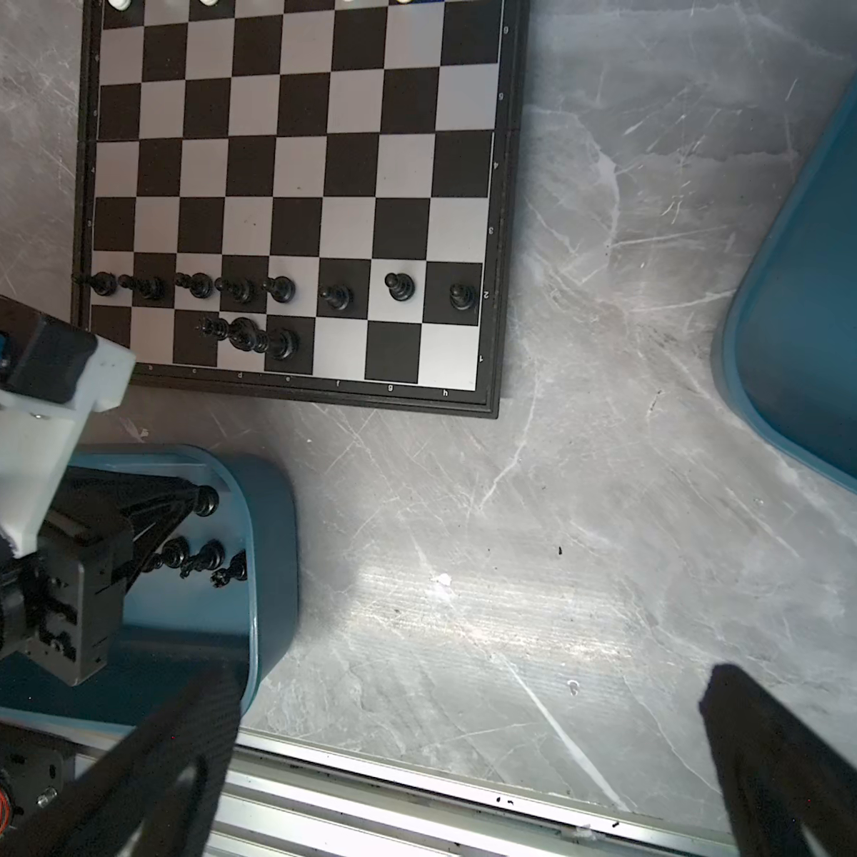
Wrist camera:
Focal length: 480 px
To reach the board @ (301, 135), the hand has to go left.
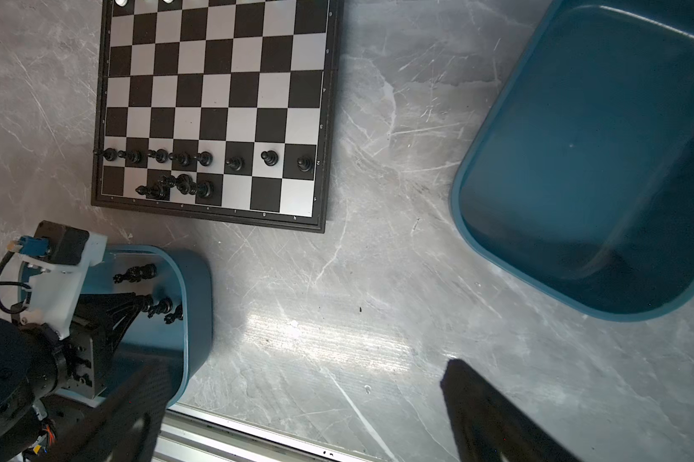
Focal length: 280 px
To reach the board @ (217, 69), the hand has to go left.
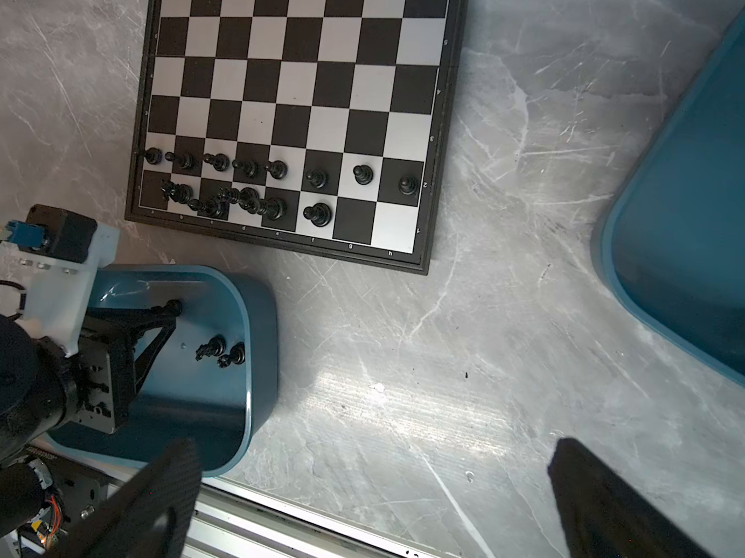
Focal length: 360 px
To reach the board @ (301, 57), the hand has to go left.
